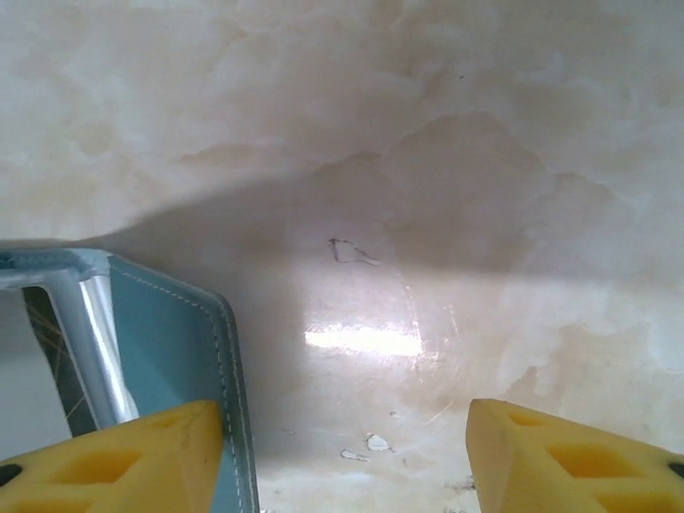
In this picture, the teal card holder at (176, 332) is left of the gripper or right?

left

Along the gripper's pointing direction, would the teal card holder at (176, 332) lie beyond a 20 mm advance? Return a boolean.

True

